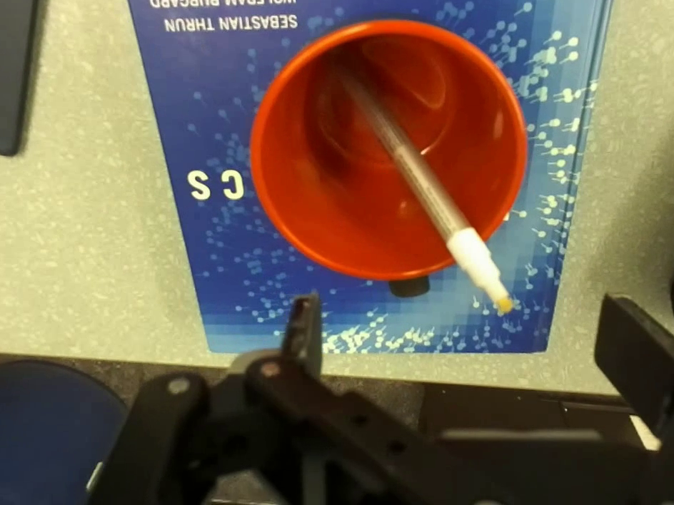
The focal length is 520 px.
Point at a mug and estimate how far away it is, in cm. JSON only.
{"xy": [340, 227], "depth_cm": 20.9}
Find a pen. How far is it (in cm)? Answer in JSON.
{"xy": [422, 180], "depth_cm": 18.7}
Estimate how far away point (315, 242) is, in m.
0.194
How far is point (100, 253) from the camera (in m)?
0.339
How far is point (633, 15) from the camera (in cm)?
25.3
